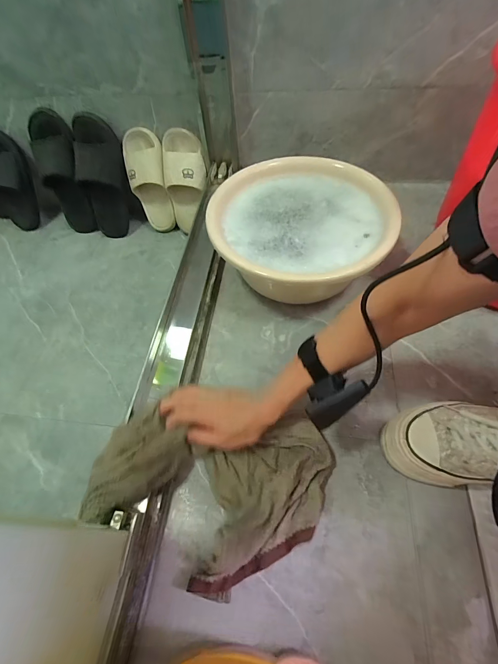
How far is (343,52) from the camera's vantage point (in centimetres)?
56.9

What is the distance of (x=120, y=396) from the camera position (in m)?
0.60

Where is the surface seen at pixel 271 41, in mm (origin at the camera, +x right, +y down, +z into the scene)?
(40, -511, 563)

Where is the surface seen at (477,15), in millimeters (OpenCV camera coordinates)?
(368, -510, 514)

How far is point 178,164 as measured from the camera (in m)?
0.72

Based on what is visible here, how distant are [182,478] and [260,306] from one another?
29.9cm

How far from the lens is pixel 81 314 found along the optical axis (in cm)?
72.5

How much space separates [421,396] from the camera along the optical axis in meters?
0.47

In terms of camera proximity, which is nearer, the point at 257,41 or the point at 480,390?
the point at 480,390

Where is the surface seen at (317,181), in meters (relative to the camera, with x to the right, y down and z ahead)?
(0.126, -0.279, 0.590)

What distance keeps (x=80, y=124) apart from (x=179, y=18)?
309 millimetres

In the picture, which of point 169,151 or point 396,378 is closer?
point 396,378

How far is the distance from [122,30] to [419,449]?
81.4 cm

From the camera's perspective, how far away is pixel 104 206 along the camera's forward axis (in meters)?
0.78

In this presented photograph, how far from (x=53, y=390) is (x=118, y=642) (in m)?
0.43

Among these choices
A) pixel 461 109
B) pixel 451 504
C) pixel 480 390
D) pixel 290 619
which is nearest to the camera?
pixel 290 619

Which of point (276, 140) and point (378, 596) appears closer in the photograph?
point (378, 596)

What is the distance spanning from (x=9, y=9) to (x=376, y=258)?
78.7 cm

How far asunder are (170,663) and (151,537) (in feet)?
0.38

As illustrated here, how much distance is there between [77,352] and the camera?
66.4 cm

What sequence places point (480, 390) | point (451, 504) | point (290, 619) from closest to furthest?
point (290, 619), point (451, 504), point (480, 390)

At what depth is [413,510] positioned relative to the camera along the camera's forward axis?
15.32 inches

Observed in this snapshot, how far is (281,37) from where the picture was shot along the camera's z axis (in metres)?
0.56
